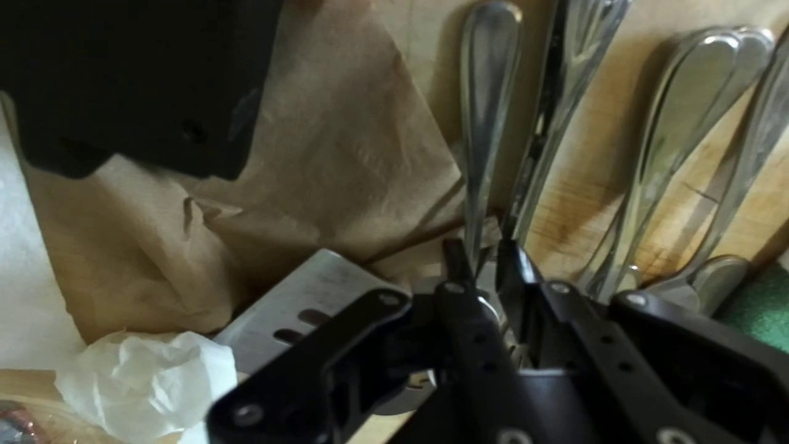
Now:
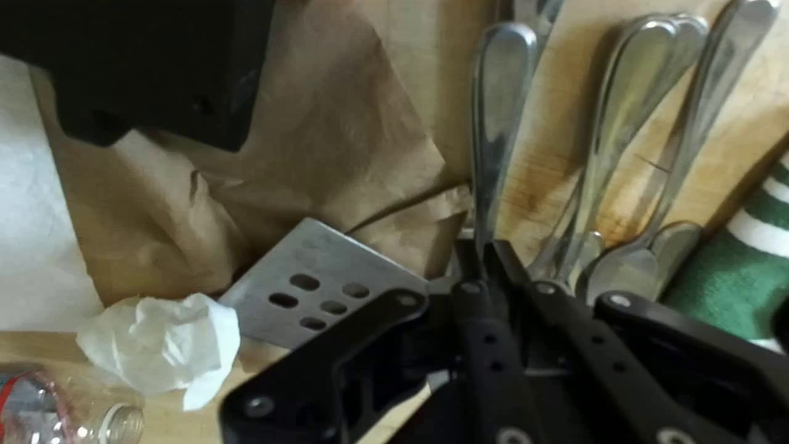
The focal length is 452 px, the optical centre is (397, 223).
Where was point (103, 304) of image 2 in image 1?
[85, 342]
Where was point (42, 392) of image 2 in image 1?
[19, 434]
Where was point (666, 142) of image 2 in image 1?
[717, 168]
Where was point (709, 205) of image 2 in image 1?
[759, 238]
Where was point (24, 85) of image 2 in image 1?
out of view
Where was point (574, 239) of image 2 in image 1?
[612, 274]
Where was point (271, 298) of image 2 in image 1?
[276, 334]
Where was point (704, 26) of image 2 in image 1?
[770, 40]
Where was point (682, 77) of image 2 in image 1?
[740, 98]
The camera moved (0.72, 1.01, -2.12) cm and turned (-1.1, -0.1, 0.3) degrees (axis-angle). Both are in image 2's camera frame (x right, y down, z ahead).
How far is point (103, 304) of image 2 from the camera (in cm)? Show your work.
Match in image 1: (85, 342)
Lens distortion: small
With the camera's turn undone = (85, 342) rotated by (1.1, 0.1, -0.3) degrees = (88, 334)
Parallax in y = 334 - 304 = 30 px
Pixels from centre = 334 - 223 = 111 px
Depth = (focal length · move down - pixels from centre · move ahead) / parallax = (452 · 1.01 - 111 · (-2.12)) / 30 = (456.52 - (-235.32)) / 30 = 691.84 / 30 = 23.1 cm
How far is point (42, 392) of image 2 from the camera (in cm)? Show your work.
Match in image 1: (19, 434)
Lens distortion: small
With the camera's turn undone = (19, 434) rotated by (1.1, 0.1, -0.3) degrees = (25, 425)
Parallax in y = 425 - 392 = 33 px
Pixels from centre = 425 - 223 = 202 px
Depth = (focal length · move down - pixels from centre · move ahead) / parallax = (452 · 1.01 - 202 · (-2.12)) / 33 = (456.52 - (-428.24)) / 33 = 884.76 / 33 = 26.8 cm
